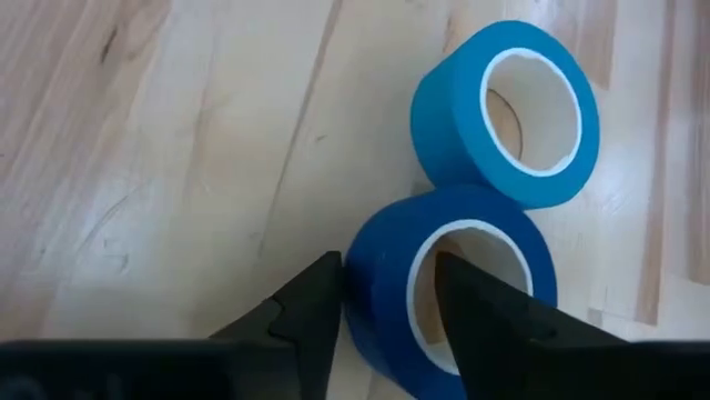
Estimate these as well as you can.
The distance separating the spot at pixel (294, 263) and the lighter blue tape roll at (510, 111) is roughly 100 mm.
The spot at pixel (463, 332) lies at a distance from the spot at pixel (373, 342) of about 22 mm.
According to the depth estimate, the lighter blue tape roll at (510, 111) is 138 mm from the camera.
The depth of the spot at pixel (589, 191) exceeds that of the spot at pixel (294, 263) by 47 mm.
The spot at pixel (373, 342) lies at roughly 87 mm from the camera.
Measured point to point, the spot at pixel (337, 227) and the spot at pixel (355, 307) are 26 mm apart.
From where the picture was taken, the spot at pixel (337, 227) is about 109 mm away.
